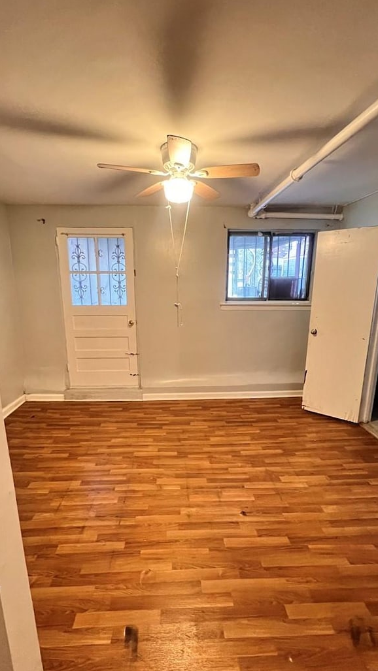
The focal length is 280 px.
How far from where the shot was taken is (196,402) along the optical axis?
368cm

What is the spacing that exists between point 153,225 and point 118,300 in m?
0.99

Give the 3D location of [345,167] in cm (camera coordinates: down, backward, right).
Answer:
(-130, -231, 122)

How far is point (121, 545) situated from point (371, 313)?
2915 mm

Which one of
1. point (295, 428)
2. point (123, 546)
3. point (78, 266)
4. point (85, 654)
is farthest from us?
point (78, 266)

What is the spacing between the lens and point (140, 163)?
7.20ft

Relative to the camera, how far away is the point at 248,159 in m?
2.17

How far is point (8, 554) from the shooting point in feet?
2.22

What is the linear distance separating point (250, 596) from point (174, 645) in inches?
16.2

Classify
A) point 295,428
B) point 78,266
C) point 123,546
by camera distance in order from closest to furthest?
1. point 123,546
2. point 295,428
3. point 78,266

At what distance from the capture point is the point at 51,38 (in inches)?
43.1

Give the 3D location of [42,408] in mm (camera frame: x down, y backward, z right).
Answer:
(914, -3455, -1807)

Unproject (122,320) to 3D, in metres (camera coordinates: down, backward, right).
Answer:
(-0.18, -3.62, -0.84)

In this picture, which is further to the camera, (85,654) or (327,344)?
(327,344)

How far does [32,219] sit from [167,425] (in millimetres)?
2892

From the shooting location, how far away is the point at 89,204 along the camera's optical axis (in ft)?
11.1

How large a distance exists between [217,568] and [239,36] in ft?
7.76

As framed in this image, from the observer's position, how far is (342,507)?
6.29 feet

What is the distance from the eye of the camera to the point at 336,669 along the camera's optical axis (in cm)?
108

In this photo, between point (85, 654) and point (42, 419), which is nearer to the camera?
point (85, 654)

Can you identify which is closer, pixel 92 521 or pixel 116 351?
pixel 92 521

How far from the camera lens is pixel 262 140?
187 cm

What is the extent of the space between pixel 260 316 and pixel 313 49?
9.04 ft
